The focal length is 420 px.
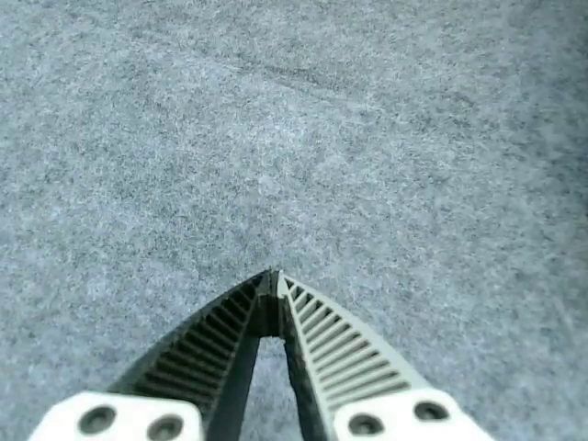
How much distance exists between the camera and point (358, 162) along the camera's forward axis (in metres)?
0.154

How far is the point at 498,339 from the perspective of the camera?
131mm

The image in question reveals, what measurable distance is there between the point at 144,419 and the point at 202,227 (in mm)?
87

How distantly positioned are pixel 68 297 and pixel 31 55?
0.111 meters

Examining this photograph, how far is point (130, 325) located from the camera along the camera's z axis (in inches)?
5.53

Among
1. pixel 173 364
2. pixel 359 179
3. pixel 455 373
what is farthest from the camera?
pixel 359 179

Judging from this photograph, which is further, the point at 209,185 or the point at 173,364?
the point at 209,185

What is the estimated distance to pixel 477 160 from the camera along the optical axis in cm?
15.2

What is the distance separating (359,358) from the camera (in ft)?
0.297

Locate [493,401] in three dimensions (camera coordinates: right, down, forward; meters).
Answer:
(0.062, 0.056, 0.125)

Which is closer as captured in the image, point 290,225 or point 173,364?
point 173,364

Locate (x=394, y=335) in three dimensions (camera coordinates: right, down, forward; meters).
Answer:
(0.035, 0.038, 0.134)

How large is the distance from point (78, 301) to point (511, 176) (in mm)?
158

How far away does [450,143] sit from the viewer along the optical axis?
155mm

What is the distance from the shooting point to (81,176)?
0.161 metres

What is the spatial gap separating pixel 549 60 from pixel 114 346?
193 mm

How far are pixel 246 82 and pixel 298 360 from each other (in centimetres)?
11.6

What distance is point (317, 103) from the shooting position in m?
0.165

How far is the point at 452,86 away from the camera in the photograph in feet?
0.534

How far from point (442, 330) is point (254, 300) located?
0.210 ft

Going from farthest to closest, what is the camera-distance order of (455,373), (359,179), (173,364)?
(359,179), (455,373), (173,364)

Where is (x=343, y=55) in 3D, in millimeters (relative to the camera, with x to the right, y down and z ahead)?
(23, -66, 172)

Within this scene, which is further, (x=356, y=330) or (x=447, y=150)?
(x=447, y=150)
